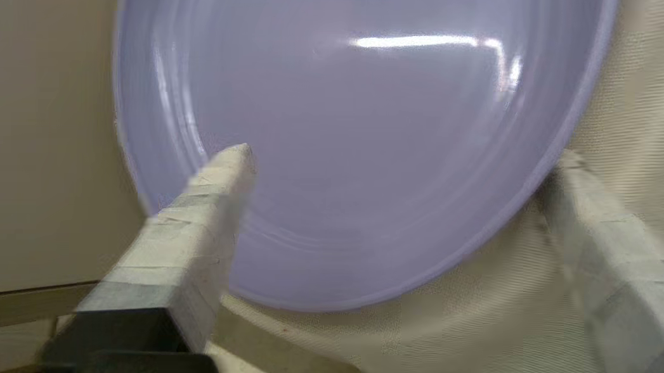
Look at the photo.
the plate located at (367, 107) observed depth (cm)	16.4
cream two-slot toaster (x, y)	no cream two-slot toaster in view
